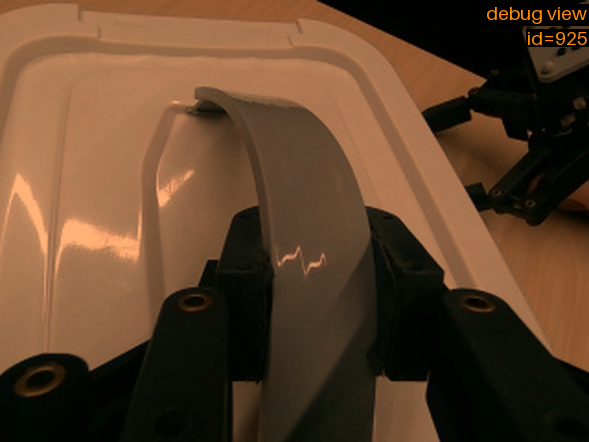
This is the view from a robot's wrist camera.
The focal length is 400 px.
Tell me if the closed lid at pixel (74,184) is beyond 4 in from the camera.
yes
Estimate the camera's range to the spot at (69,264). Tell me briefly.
6.7 in or so.
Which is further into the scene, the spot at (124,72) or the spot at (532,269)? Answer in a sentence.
The spot at (532,269), it's more distant.
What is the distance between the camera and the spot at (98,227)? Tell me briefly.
7.1 in.
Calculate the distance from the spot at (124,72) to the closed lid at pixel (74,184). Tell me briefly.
Best guess: 3.3 in.
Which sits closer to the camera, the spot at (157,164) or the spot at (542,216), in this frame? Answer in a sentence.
The spot at (157,164) is nearer.
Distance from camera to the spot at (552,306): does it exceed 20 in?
no
